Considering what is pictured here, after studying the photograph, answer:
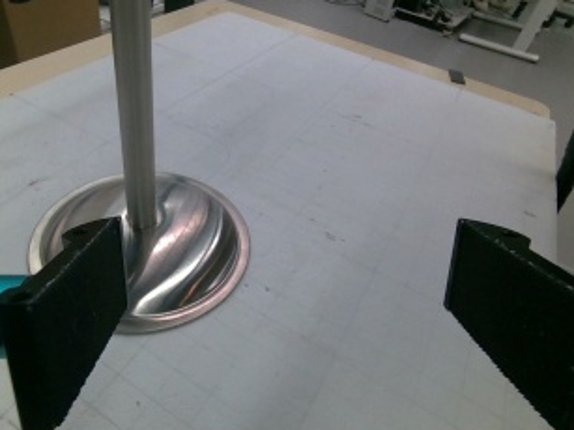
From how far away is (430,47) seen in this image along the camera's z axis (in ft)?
8.925

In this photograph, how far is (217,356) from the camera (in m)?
0.228

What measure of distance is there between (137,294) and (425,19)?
324.5 cm

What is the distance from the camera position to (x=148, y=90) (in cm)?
20.5

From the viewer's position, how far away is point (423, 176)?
1.321 feet

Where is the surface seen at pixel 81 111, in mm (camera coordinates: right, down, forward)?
(-202, -102, 381)

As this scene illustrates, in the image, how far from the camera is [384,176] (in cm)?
39.0

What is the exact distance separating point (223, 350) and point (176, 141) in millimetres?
214

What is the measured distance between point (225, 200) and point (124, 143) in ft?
0.367

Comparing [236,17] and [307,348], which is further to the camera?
[236,17]

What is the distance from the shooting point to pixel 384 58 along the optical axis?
646mm

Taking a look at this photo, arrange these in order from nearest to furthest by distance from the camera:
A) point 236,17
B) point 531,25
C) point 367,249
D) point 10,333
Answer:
point 10,333 → point 367,249 → point 236,17 → point 531,25

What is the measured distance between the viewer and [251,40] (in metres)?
0.589

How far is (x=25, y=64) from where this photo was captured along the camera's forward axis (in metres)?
0.434

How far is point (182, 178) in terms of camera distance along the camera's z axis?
331 millimetres

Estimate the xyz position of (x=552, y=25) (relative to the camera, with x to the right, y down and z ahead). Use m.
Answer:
(2.115, -1.523, 3.478)

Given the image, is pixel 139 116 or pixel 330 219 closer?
pixel 139 116

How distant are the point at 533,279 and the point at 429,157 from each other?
15.23 inches

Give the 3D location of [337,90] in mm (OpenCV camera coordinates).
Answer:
(61, -153, 511)

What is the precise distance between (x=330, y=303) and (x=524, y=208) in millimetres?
235

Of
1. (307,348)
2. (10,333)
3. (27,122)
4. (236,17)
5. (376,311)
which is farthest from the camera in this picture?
(236,17)

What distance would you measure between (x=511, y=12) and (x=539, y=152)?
11.064ft
